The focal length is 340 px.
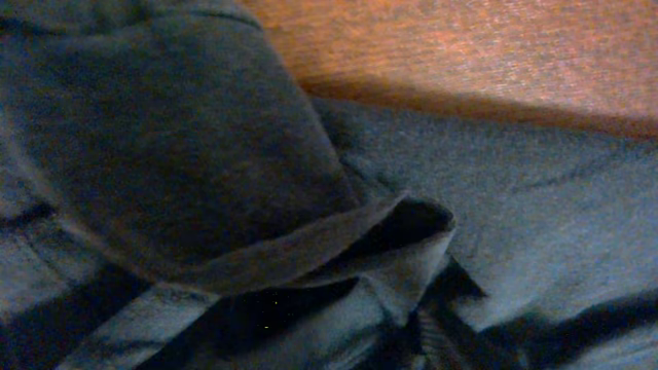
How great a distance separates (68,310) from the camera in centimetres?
12.9

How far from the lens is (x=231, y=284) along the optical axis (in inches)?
3.86

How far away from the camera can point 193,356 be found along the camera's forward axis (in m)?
0.061

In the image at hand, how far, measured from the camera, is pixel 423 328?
81 millimetres

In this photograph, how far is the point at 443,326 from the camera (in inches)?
2.72

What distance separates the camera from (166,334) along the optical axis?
0.125 meters

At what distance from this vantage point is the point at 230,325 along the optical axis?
0.267 feet
